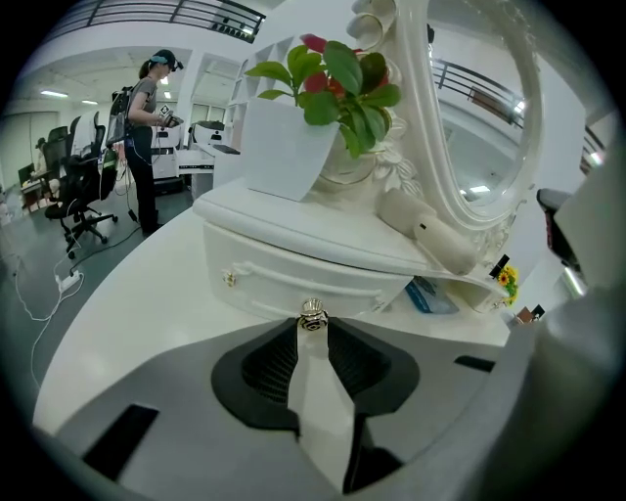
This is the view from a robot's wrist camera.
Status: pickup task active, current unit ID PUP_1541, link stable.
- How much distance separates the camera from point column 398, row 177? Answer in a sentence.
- By my estimate, point column 398, row 177 is 18.6 cm from the camera.
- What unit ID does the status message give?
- PUP_1541
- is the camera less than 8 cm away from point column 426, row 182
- No
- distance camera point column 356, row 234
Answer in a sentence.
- In this image, the depth of point column 356, row 234 is roughly 11.1 cm.
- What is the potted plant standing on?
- The top of the white drawer unit
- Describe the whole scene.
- A gripper reaches toward a small knob on a white dressing table with an ornate oval mirror and a leafy plant in a white pot. Behind it is a bright office-like room with black chairs, cables on the floor and a person standing in dark trousers and headgear.
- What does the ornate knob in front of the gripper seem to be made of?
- Metal
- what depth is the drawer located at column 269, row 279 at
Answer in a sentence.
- From the viewpoint of this photo, the drawer located at column 269, row 279 is 9.8 cm away.
